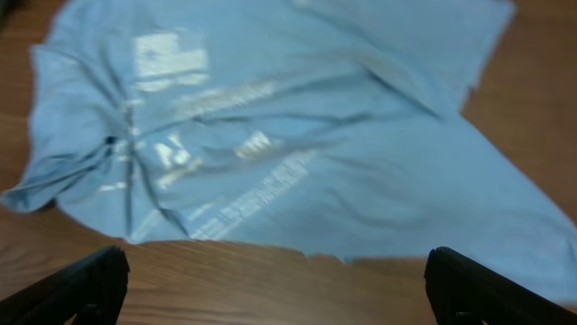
**Question:** Say whether the cloth located at (246, 121) is left of the gripper.
**Answer:** Yes.

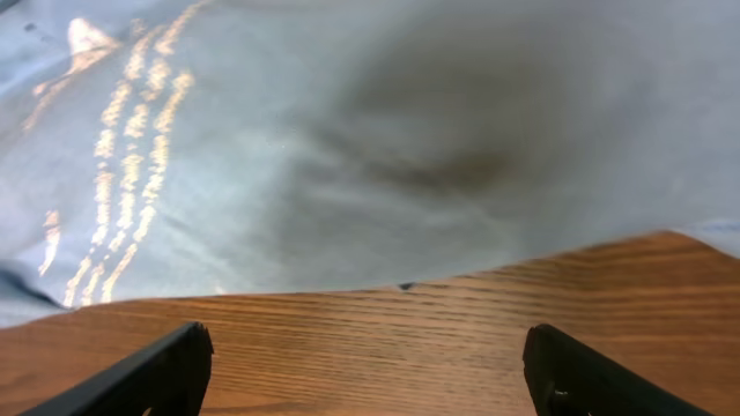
**Question:** Say whether the cloth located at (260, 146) is left of the gripper.
**Answer:** Yes.

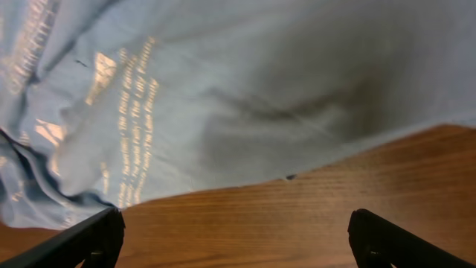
**Question:** Say whether the cloth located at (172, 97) is left of the gripper.
**Answer:** Yes.

